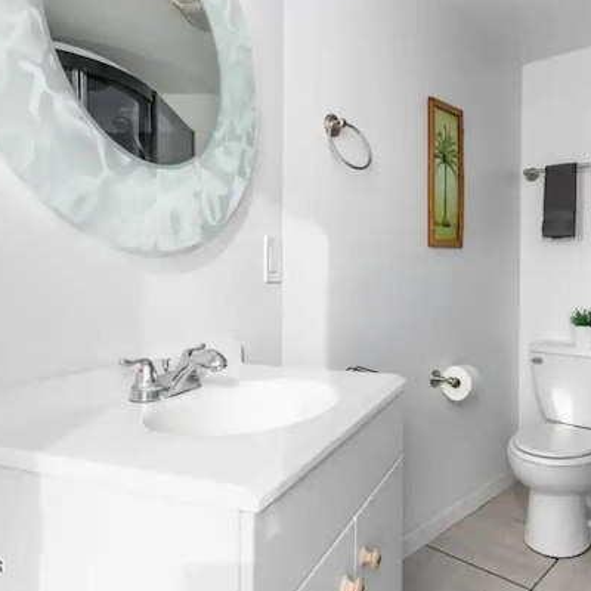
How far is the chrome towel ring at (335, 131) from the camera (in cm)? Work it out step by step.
Opposite edges: (324, 118), (371, 165)
Actual size ~ 20.0 cm
Size in pixels = sqrt((371 - 324)**2 + (165 - 118)**2) = 66 px
Focal length ~ 490 px
Depth = focal length * actual size / size in pixels = 490 * 20.0 / 66 = 148.5 cm
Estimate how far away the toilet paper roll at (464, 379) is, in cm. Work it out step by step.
Opposite edges: (439, 385), (477, 385)
Actual size ~ 14.2 cm
Size in pixels = 477 - 439 = 38 px
Depth = focal length * actual size / size in pixels = 490 * 14.2 / 38 = 183.1 cm
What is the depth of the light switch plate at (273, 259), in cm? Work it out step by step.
Opposite edges: (271, 236), (272, 284)
Actual size ~ 13.4 cm
Size in pixels = sqrt((272 - 271)**2 + (284 - 236)**2) = 48 px
Depth = focal length * actual size / size in pixels = 490 * 13.4 / 48 = 136.8 cm
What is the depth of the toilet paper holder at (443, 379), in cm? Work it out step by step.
Opposite edges: (429, 379), (460, 381)
Actual size ~ 11.7 cm
Size in pixels = sqrt((460 - 429)**2 + (381 - 379)**2) = 31 px
Depth = focal length * actual size / size in pixels = 490 * 11.7 / 31 = 184.9 cm
